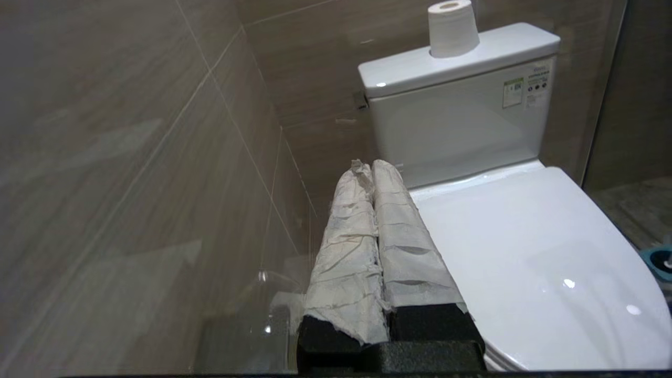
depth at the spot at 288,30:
33.8 in.
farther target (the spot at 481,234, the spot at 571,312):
The spot at 481,234.
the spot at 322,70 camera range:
36.8 in.
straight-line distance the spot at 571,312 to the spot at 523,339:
3.8 in.
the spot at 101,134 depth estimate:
11.9 in.
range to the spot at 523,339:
22.0 in.
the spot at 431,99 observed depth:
29.5 in.
